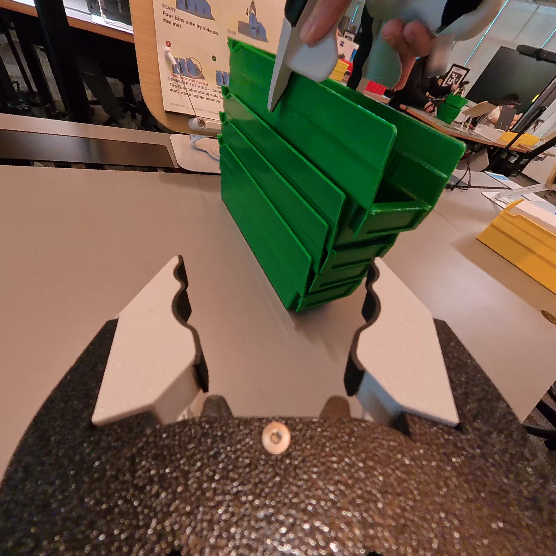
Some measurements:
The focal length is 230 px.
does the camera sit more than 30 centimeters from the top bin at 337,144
no
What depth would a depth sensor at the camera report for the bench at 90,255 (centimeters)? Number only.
28.0
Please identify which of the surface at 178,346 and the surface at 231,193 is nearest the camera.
surface at 178,346
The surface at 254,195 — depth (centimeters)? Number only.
29.1
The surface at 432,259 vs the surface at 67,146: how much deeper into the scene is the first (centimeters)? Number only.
10.2
